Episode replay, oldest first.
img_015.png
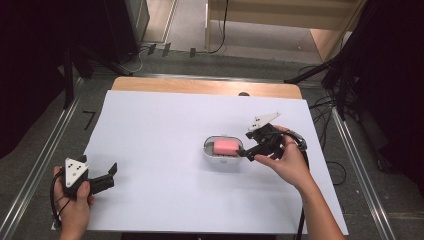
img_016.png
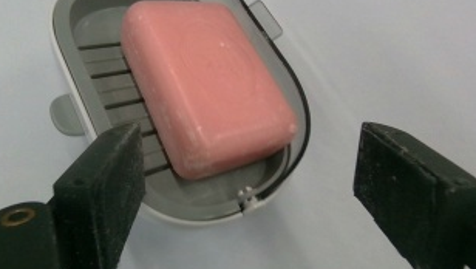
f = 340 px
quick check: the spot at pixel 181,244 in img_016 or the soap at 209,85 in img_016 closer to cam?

the soap at 209,85 in img_016

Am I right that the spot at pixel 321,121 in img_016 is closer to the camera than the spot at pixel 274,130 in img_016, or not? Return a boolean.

false

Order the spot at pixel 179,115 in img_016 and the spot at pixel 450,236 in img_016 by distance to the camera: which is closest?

the spot at pixel 450,236 in img_016

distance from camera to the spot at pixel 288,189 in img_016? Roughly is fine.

roughly 175 mm

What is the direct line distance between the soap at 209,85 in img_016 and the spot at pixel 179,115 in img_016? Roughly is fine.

roughly 17 mm

